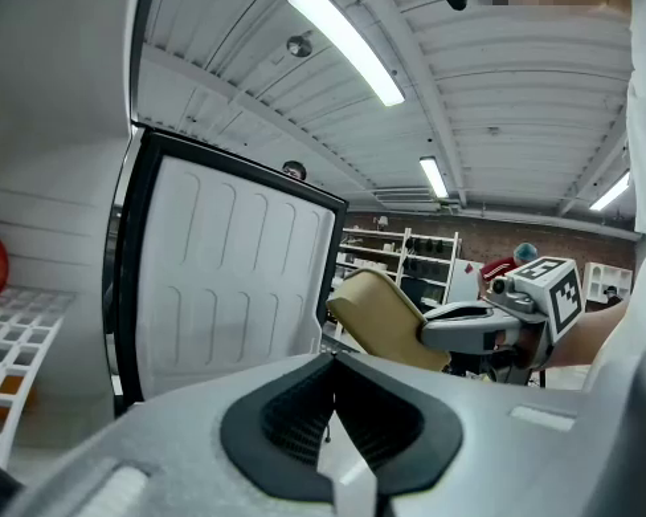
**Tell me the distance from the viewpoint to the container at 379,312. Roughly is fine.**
0.2 m.

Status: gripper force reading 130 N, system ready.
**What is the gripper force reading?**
130 N

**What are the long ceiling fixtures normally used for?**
Lighting the room

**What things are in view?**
An open white door with a black seal, a tan object, a second gripper with a patterned marker, a white wire rack, shelves and ceiling lights.

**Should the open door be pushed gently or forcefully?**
Gently

